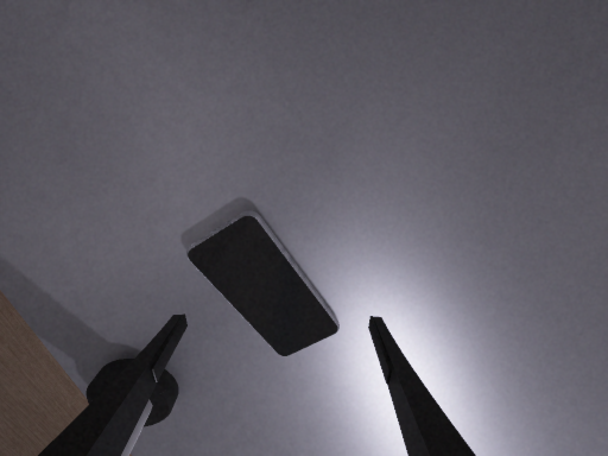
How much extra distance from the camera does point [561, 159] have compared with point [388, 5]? ~1.6 in
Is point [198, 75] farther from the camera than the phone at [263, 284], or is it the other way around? the phone at [263, 284]
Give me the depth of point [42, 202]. ~8.1 in
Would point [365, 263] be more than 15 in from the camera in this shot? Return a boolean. false
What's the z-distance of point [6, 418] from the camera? ~59.9 in
